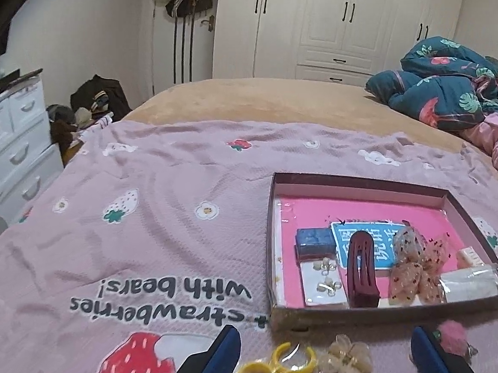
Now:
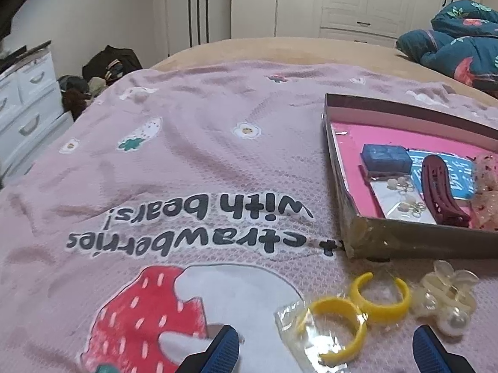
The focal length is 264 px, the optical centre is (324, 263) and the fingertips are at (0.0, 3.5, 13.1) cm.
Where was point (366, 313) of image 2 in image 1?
out of view
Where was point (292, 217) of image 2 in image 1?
[235, 297]
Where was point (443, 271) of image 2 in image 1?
[343, 342]
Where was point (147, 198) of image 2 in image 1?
[130, 274]
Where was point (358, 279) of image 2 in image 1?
[277, 348]
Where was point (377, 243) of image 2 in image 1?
[293, 323]
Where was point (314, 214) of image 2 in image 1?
[252, 295]
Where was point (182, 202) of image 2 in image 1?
[157, 282]
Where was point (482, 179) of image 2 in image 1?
[402, 252]
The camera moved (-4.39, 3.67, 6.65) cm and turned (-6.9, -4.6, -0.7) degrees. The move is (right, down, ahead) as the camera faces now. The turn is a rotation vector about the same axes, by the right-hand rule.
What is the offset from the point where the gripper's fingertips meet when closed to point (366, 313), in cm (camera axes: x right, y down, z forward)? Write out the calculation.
In image 1: out of view, so can't triangulate
Estimated depth ≈ 14.4 cm
Right of the camera = (x - centre x) × depth / focal length = (366 - 324) × 14.4 / 264 = 2.3 cm
Down from the camera = (y - centre y) × depth / focal length = (313 - 263) × 14.4 / 264 = 2.7 cm
From the fingertips = (right, down, depth) - fingertips = (2.3, 2.7, 14.4) - (0.0, 3.5, 13.1) = (2.3, -0.8, 1.3) cm
Between the fingers? maybe
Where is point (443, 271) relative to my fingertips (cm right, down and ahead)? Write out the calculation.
In image 1: (343, 342)
Lens distortion: too large to triangulate
Estimated depth ≈ 15.7 cm
Right of the camera ≈ 7.6 cm
Down from the camera ≈ 0.5 cm
From the fingertips = (right, down, depth) - fingertips = (7.6, 0.5, 15.7) - (0.0, 3.5, 13.1) = (7.6, -3.0, 2.6) cm
Between the fingers? no
